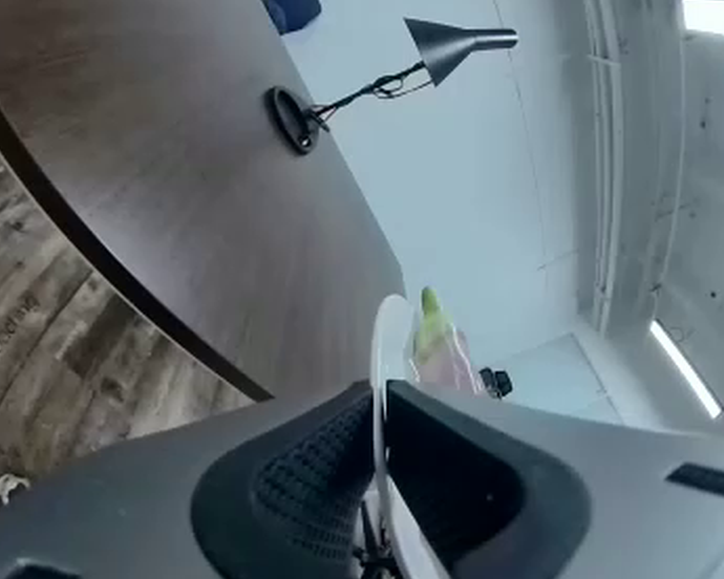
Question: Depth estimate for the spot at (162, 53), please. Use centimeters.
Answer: 24.9 centimeters

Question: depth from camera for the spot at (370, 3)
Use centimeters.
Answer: 181.9 centimeters

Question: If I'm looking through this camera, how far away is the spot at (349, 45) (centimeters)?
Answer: 203.4 centimeters

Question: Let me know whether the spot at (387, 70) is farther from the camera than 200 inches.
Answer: No

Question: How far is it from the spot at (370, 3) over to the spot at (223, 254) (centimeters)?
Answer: 263.1 centimeters

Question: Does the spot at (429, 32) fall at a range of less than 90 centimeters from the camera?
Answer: Yes

